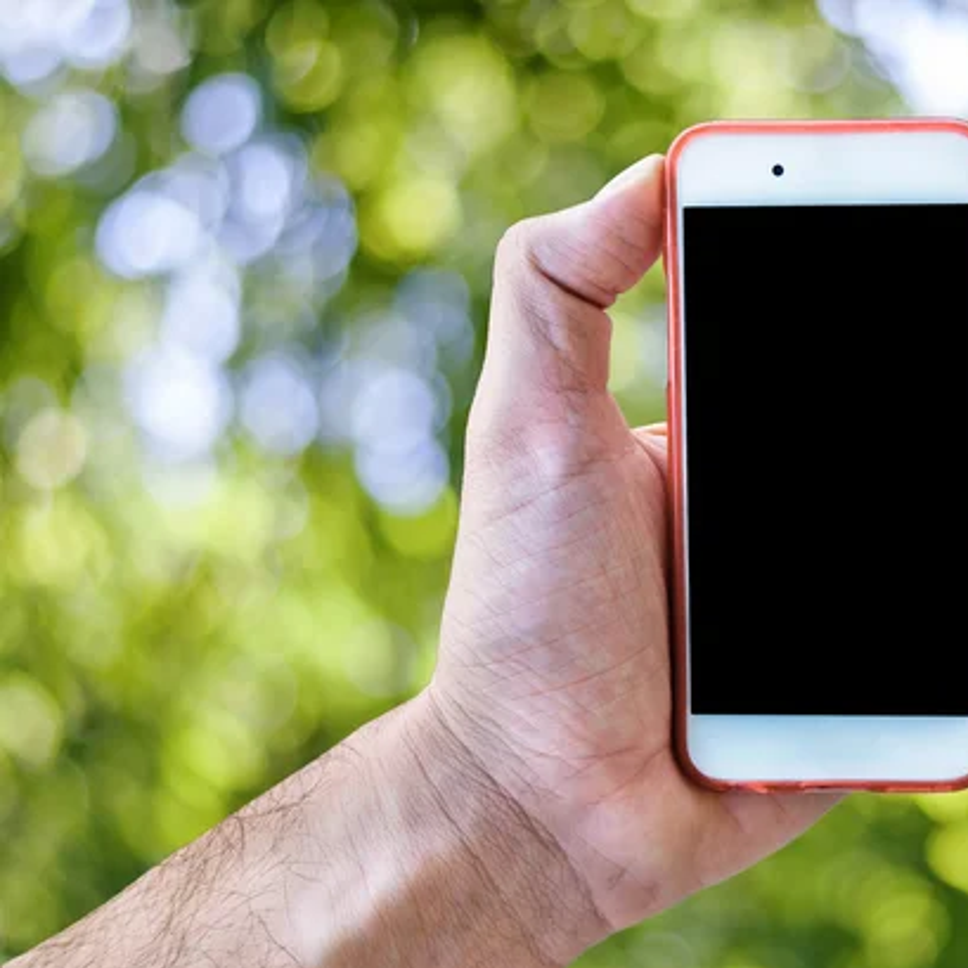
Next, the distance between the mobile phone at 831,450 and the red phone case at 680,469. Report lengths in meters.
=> approx. 0.03 m
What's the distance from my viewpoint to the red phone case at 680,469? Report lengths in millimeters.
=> approx. 465 mm
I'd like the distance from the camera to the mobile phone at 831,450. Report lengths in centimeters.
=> approx. 47 cm
